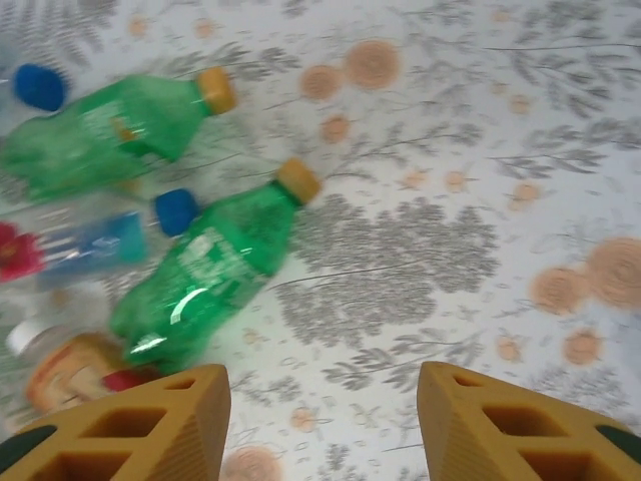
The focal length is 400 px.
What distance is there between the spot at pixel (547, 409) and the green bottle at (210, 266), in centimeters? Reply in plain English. The distance from the spot at pixel (547, 409) to the green bottle at (210, 266) is 19 centimeters.
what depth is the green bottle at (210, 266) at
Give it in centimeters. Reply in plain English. Measured from the camera, the green bottle at (210, 266) is 23 centimeters away.
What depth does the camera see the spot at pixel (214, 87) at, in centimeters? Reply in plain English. The spot at pixel (214, 87) sits 26 centimeters from the camera.
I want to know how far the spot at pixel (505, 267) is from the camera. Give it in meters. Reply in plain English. The camera sees the spot at pixel (505, 267) at a depth of 0.26 meters.
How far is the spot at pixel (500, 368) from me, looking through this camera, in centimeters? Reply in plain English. The spot at pixel (500, 368) appears at a camera distance of 26 centimeters.
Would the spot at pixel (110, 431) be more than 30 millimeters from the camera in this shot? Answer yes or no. yes
